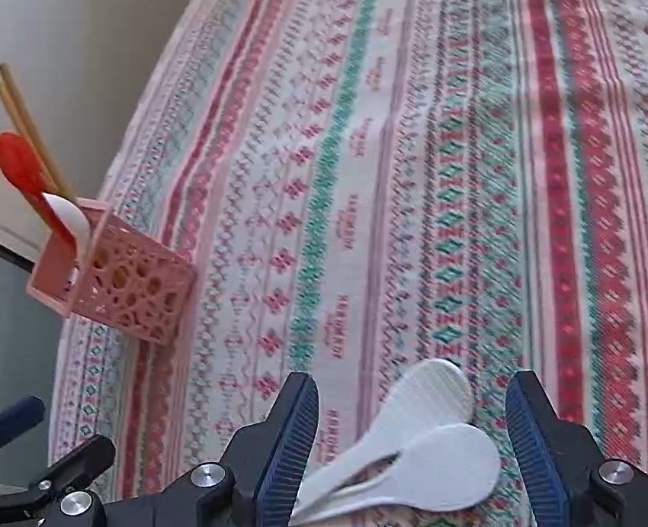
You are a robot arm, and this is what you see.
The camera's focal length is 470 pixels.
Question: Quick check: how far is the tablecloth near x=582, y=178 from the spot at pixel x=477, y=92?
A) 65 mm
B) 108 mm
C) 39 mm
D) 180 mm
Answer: B

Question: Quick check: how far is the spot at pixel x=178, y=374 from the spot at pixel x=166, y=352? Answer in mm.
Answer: 24 mm

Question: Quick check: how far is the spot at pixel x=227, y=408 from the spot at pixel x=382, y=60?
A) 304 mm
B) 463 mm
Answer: A

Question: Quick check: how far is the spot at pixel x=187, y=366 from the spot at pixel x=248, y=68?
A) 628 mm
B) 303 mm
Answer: B

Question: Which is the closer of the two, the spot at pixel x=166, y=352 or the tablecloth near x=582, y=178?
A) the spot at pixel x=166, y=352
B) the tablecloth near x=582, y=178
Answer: B

